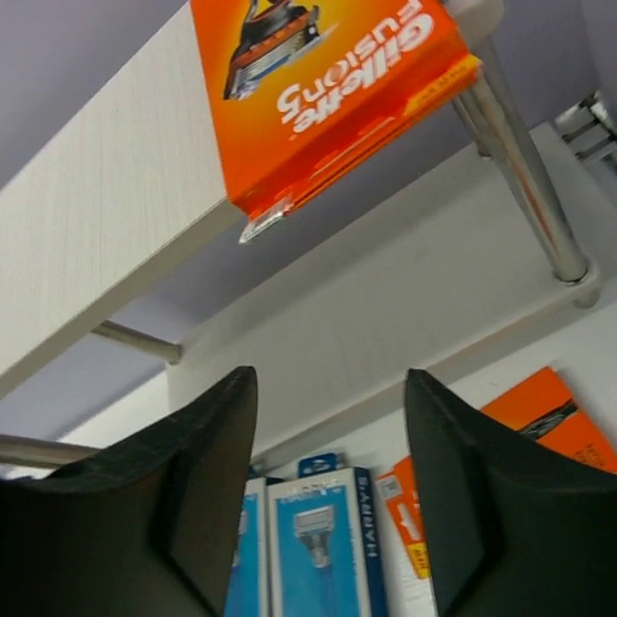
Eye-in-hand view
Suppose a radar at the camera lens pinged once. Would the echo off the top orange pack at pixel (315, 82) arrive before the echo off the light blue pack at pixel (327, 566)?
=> yes
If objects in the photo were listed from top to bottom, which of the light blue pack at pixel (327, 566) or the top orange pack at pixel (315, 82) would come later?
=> the light blue pack
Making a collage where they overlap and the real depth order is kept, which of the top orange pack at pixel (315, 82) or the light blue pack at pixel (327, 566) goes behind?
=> the light blue pack
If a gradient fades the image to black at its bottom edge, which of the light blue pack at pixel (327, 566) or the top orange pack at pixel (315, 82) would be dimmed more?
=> the light blue pack
